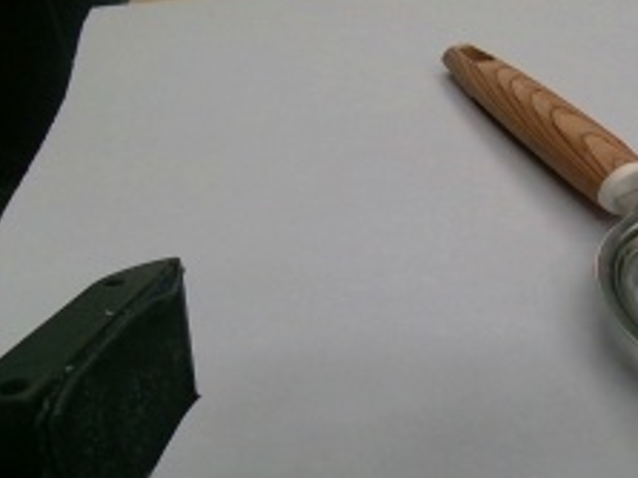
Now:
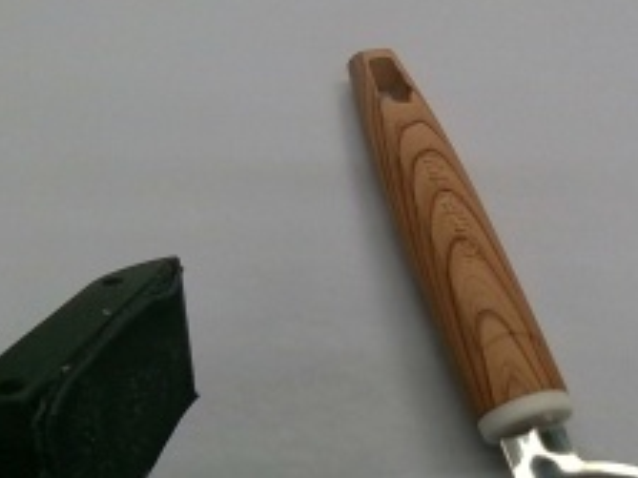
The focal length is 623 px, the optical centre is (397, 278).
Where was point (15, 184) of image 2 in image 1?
[233, 142]
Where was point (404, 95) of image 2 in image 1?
[489, 60]
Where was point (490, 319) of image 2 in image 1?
[590, 136]
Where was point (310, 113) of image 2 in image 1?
[421, 89]
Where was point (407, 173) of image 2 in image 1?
[506, 89]
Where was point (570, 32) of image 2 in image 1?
[586, 34]
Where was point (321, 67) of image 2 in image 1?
[420, 68]
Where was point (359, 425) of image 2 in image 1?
[512, 226]
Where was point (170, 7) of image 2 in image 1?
[304, 52]
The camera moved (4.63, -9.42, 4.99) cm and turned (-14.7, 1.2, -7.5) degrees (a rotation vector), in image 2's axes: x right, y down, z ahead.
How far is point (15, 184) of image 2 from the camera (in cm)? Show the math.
Same point in image 1: (233, 142)
Lens distortion: small
With the camera's turn undone = (233, 142) rotated by (14.7, -1.2, 7.5) degrees = (234, -65)
Parallax in y = -65 - 184 = -249 px
Pixels from centre = -65 - 278 = -343 px
Depth = (focal length × move down - pixels from centre × move ahead) / parallax = (623 × (-9.42) - (-343) × 4.99) / (-249) = (-5868.66 - (-1711.57)) / (-249) = -4157.09 / (-249) = 16.7 cm
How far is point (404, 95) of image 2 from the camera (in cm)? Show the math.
Same point in image 1: (489, 60)
Lens distortion: small
With the camera's turn undone = (489, 60) rotated by (14.7, -1.2, 7.5) degrees = (530, -124)
Parallax in y = -124 - 95 = -219 px
Pixels from centre = -124 - 278 = -402 px
Depth = (focal length × move down - pixels from centre × move ahead) / parallax = (623 × (-9.42) - (-402) × 4.99) / (-219) = (-5868.66 - (-2005.98)) / (-219) = -3862.68 / (-219) = 17.6 cm
